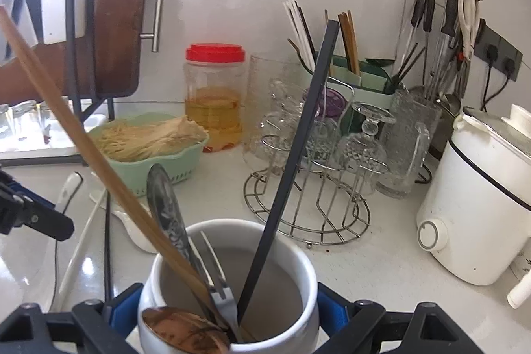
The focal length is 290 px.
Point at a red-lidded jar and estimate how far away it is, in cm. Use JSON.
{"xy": [213, 67], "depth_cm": 38.4}
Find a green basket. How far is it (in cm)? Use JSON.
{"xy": [178, 165], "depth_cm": 34.1}
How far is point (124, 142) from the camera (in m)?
0.34
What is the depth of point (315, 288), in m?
0.10
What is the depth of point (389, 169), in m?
0.35
